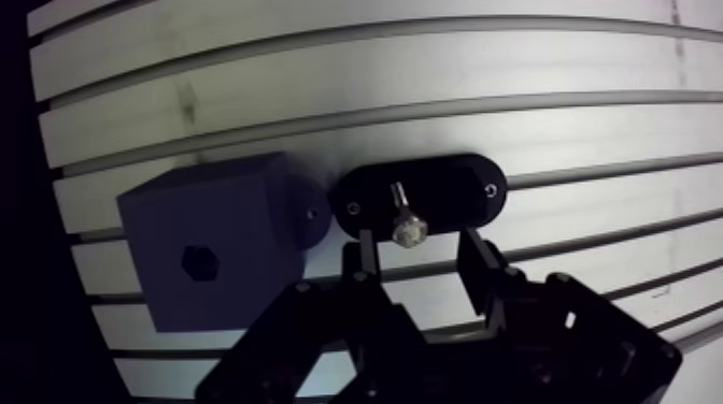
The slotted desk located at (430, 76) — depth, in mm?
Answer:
228 millimeters.
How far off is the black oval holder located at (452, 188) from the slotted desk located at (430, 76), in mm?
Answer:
66 millimeters.
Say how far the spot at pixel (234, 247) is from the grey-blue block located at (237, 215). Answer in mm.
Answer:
15 millimeters.
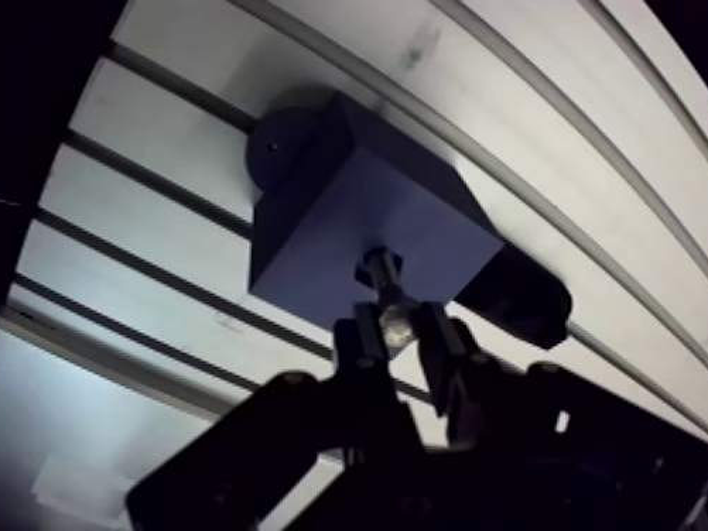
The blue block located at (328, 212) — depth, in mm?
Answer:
196 millimeters.
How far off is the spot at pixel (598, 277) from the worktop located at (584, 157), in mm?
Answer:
89 millimeters.
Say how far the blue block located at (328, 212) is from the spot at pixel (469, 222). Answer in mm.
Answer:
55 millimeters.
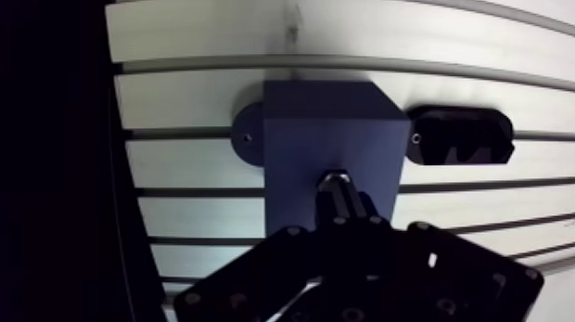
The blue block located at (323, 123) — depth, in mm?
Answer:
172 millimeters.
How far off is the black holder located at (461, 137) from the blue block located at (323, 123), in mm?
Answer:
116 millimeters.
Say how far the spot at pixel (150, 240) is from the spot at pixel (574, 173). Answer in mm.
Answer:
429 millimeters.
